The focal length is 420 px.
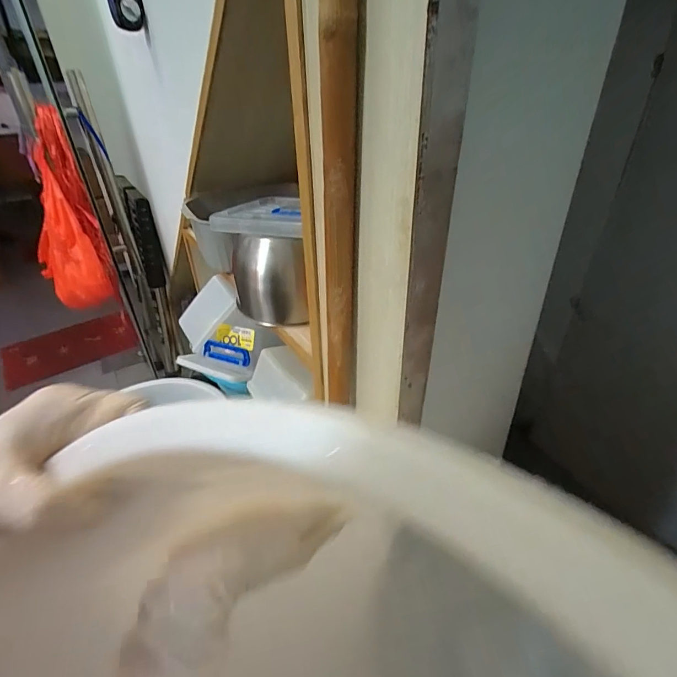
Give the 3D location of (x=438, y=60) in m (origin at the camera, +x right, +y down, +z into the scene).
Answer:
(0.061, -0.171, 0.256)

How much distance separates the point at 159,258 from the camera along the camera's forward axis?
150.3cm

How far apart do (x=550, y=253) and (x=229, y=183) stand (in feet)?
2.735

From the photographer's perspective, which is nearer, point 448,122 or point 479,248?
point 448,122

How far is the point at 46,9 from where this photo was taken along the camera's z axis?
1.319 meters

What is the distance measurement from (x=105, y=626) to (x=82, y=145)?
4.428 ft

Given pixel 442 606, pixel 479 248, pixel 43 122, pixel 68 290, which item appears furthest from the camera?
pixel 68 290

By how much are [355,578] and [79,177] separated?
1.230m

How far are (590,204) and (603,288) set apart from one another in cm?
28.2

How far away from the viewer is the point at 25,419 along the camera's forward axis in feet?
0.670

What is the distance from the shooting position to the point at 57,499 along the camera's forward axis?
7.09 inches

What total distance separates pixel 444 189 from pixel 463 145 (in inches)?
1.26

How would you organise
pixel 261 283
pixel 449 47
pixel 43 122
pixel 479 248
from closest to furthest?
1. pixel 449 47
2. pixel 479 248
3. pixel 261 283
4. pixel 43 122

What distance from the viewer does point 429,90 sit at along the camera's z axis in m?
0.265

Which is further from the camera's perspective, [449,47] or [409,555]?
[409,555]

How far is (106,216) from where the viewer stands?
1405mm

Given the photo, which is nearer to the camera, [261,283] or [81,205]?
[261,283]

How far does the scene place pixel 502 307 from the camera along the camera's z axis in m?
0.468

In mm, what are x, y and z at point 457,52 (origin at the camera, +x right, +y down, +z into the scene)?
(74, -179, 260)

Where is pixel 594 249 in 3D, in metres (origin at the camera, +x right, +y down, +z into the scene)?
(0.731, -0.255, 1.191)

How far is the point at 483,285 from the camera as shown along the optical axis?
1.445ft

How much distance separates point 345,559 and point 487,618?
18.7cm

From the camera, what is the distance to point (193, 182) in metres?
1.021
